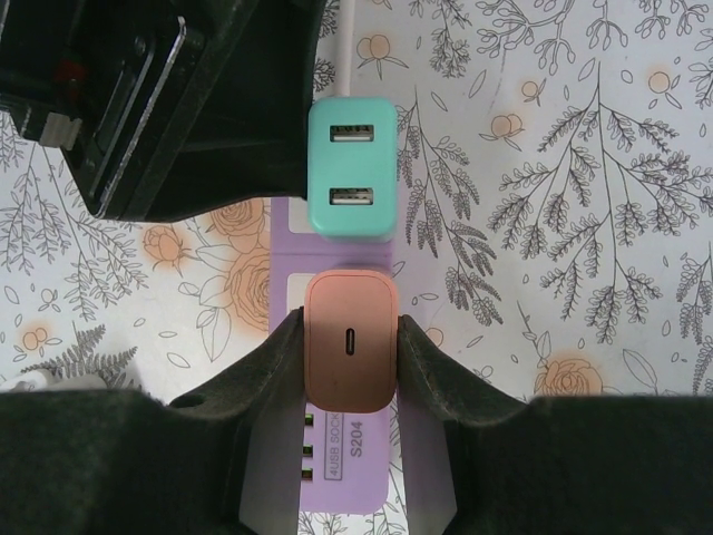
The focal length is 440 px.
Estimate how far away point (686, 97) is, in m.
0.188
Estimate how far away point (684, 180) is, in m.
0.189
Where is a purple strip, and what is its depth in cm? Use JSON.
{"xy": [359, 490], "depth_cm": 17.2}
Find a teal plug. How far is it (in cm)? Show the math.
Pixel: (353, 167)
Edges: (350, 238), (353, 97)
Size in the image = √((353 − 350)² + (238 − 97)²) = 141 px
Physical size ≈ 4.0 cm
Depth = focal length × physical size ÷ size in the image = 440 × 4.0 ÷ 141 = 12.5 cm
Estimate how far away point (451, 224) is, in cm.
19.8
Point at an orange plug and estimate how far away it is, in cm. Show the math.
Pixel: (351, 361)
Edges: (350, 269), (350, 412)
Size in the image = 412 − 269 = 143 px
Physical size ≈ 4.2 cm
Depth = focal length × physical size ÷ size in the image = 440 × 4.2 ÷ 143 = 12.9 cm
